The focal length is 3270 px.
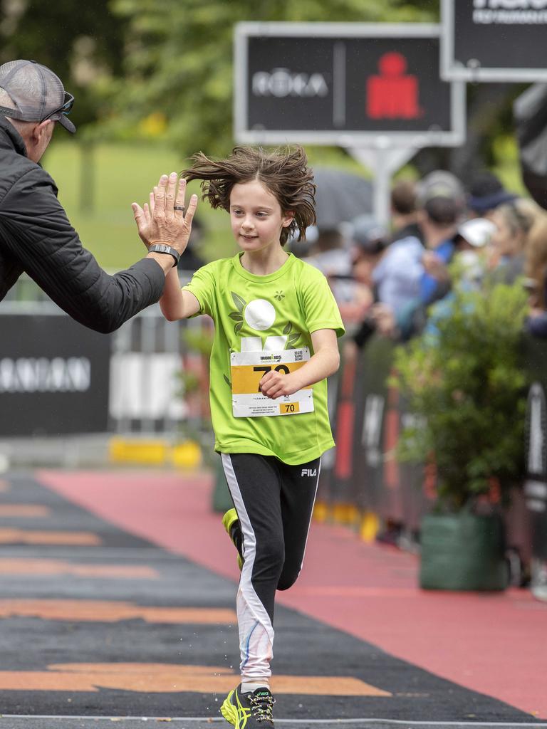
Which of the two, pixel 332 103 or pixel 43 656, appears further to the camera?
pixel 332 103

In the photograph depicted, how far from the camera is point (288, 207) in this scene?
1096 centimetres

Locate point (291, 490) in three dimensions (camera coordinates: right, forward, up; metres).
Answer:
(0.06, 10.94, -0.42)

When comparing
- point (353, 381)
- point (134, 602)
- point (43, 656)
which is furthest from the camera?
point (353, 381)

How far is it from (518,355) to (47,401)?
18.4 metres

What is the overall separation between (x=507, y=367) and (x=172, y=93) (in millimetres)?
47695

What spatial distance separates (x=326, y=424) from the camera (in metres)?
11.0

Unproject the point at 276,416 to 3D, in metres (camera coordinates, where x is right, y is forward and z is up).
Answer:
(0.01, 10.77, -0.17)

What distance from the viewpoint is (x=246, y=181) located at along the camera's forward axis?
10.9 m

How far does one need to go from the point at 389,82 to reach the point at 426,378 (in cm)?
773

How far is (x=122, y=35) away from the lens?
262 feet

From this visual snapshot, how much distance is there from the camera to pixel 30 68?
33.0 feet

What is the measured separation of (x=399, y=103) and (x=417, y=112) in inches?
13.3

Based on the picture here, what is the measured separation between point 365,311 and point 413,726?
46.4 feet

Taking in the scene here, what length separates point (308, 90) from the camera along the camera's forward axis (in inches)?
1041

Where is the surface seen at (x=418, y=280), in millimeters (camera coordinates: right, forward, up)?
(994, 22391, 574)

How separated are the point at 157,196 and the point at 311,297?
2.47 feet

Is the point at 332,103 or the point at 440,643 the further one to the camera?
the point at 332,103

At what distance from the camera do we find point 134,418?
126 feet

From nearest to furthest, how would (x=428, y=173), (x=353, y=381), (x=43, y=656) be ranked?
(x=43, y=656)
(x=353, y=381)
(x=428, y=173)

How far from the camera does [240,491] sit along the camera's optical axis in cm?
1076

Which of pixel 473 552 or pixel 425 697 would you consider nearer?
pixel 425 697

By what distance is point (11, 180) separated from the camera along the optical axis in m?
9.55
